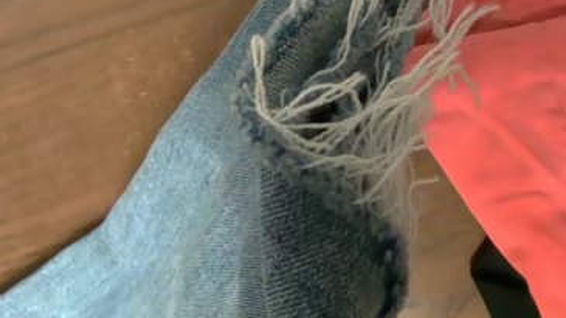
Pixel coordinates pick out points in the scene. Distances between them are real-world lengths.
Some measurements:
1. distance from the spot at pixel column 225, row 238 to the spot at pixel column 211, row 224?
About 9 millimetres.
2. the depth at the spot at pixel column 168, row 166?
About 233 millimetres.
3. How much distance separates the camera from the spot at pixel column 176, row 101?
About 237 millimetres.
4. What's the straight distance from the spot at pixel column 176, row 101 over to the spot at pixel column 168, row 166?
About 30 millimetres.
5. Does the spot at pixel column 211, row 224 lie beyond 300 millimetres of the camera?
No.
